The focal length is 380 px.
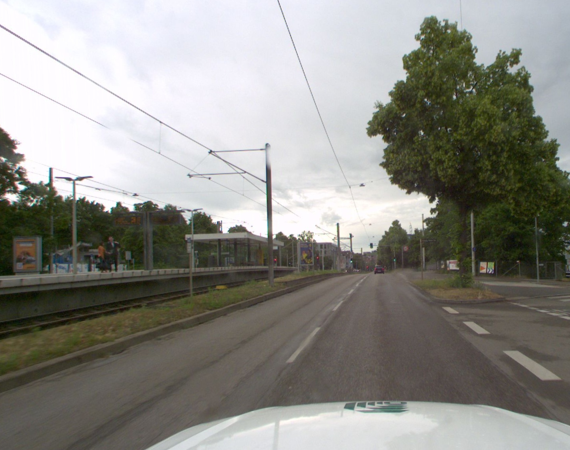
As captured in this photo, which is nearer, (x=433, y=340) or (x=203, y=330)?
(x=433, y=340)

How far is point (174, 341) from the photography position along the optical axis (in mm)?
8134

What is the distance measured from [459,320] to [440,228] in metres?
38.8

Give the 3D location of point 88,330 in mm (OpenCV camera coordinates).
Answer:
(-3597, 2028, 8244)

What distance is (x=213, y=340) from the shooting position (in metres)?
8.02

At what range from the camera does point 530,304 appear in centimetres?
1085

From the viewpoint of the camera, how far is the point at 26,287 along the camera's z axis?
1231 cm

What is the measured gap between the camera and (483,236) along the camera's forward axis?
115 feet

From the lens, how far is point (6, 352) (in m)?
6.73

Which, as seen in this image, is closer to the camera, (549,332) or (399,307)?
(549,332)

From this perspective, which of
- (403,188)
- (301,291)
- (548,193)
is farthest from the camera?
(301,291)

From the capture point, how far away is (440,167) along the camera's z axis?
13927mm

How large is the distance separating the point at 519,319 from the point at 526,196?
7.21 metres

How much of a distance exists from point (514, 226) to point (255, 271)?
2279cm

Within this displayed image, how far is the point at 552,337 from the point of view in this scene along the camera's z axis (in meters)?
5.99

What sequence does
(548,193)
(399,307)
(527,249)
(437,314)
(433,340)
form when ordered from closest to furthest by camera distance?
(433,340) → (437,314) → (399,307) → (548,193) → (527,249)

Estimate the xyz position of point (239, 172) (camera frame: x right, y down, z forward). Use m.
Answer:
(-2.51, -3.15, 25.48)

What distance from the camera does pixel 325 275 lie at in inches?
1395

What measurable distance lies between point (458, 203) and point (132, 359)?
13526 mm

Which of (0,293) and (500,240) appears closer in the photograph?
(0,293)

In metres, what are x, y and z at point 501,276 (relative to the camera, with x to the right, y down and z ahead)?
(18.96, 4.34, 30.16)

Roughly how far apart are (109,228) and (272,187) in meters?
74.3

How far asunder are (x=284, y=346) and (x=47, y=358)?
342 centimetres
